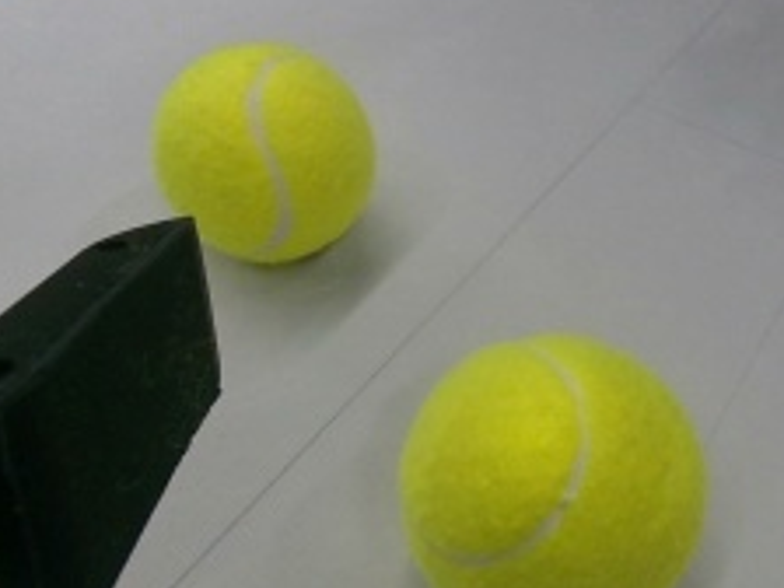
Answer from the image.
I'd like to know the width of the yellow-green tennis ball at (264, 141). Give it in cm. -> 6.1 centimetres
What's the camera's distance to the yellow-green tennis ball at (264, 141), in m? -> 0.206 metres
